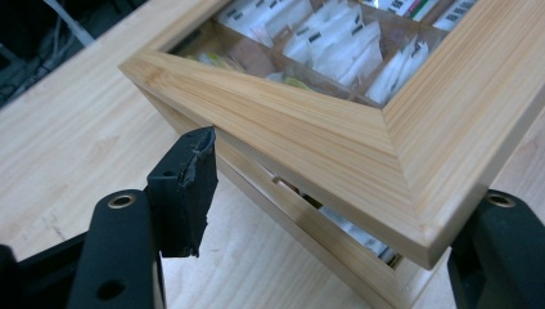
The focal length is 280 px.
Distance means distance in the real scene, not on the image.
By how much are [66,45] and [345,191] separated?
2122mm

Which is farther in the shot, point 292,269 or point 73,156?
point 73,156

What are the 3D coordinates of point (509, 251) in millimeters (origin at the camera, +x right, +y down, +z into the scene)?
(48, 19, 56)

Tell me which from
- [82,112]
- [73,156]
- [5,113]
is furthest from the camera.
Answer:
[5,113]

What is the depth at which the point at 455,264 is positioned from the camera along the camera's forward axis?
0.07m

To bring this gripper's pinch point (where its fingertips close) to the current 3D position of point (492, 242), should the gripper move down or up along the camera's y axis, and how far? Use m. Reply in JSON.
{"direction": "down", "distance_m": 0.023}

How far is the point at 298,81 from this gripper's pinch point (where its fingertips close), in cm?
8.9

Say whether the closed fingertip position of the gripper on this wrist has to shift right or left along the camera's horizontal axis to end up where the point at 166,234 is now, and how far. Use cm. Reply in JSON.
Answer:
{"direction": "left", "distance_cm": 3.6}

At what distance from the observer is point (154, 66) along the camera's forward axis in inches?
7.39

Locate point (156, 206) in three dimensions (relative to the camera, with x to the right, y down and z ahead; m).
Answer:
(-0.033, 0.015, 0.078)

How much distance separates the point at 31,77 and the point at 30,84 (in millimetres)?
57

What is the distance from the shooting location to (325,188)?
0.08 meters

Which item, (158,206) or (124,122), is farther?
(124,122)

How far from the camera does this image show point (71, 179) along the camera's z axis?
0.895ft

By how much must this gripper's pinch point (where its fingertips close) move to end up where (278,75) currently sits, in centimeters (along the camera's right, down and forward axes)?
(-0.1, -5.0, 8.4)

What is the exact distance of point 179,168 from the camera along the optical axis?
0.08 meters

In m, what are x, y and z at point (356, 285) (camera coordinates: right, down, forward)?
(0.044, 0.067, 0.144)

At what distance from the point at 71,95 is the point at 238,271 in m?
0.30

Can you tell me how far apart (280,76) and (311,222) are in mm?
104

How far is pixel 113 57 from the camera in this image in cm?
36.0

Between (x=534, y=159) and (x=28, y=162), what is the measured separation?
0.46 m

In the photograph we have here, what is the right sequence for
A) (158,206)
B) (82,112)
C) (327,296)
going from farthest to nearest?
(82,112) → (327,296) → (158,206)

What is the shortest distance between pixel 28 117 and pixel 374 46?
39.4 centimetres

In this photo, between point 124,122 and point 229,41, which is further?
point 124,122

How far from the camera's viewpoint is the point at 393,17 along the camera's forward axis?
0.19m

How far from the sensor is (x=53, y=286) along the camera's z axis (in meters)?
0.06

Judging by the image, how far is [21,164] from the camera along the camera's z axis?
298 millimetres
